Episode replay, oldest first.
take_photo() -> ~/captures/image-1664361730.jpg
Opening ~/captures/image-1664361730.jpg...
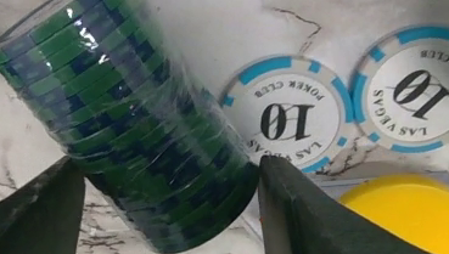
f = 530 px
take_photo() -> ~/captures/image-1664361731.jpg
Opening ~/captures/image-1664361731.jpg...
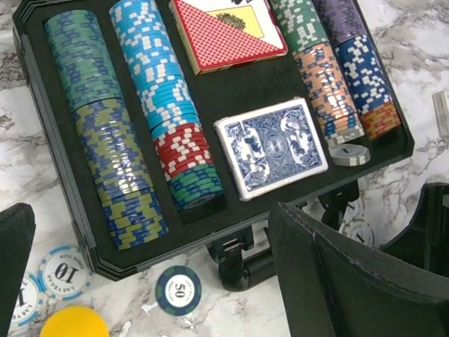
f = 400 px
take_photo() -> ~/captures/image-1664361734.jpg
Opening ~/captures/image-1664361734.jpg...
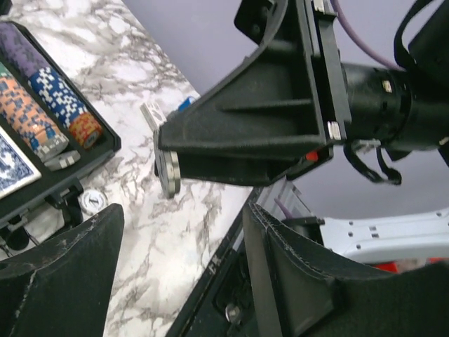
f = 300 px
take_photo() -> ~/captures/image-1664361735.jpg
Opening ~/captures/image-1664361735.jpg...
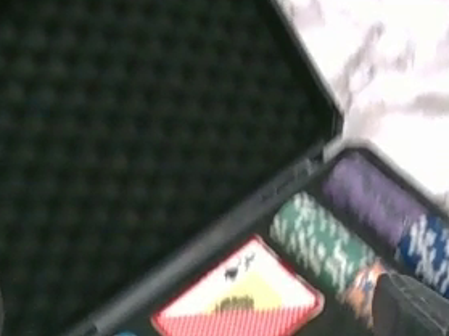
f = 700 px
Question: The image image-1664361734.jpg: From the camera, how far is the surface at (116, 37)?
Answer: 57 cm

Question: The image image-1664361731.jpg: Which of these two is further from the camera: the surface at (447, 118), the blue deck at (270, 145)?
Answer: The surface at (447, 118)

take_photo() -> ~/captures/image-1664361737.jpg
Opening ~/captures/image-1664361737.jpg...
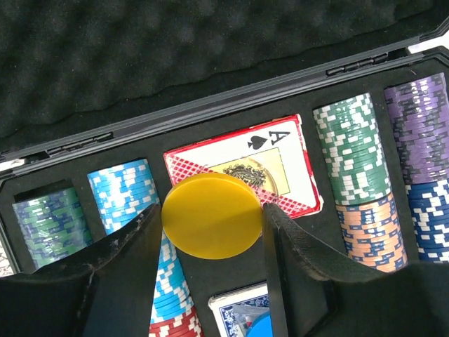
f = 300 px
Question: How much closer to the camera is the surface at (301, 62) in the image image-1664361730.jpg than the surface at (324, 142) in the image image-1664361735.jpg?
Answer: 37 cm

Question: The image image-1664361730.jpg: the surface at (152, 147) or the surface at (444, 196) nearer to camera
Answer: The surface at (152, 147)

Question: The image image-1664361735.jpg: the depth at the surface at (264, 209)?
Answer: 49 cm

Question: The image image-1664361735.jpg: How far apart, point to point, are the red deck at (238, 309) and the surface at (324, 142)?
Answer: 15 cm

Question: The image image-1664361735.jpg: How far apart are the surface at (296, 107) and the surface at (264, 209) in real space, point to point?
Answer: 9 cm

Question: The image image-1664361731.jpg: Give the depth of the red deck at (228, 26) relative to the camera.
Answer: 34 cm

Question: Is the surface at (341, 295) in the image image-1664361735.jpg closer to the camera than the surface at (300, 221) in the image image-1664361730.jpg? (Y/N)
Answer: N

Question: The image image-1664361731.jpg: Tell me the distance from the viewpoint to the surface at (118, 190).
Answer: 26 cm

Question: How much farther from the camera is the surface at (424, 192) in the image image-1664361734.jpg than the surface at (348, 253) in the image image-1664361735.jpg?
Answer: 21 cm

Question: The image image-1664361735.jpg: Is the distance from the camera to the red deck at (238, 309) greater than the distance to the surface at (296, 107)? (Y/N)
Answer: N

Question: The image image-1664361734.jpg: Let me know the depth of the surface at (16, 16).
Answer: 43 cm

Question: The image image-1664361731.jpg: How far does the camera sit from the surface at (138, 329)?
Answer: 32 cm

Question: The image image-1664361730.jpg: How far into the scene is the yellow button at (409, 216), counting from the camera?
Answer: 16 cm

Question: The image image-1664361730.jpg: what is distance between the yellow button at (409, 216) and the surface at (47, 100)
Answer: 11 cm

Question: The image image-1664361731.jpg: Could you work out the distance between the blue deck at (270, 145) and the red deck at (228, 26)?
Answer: 11 cm

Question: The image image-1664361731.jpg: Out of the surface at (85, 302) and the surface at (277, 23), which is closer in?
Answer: The surface at (85, 302)

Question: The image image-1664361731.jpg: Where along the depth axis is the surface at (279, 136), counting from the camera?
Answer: 34 cm

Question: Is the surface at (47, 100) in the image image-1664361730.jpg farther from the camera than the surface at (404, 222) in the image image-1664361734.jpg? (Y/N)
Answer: N

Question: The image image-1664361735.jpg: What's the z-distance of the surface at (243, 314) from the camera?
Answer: 44 cm

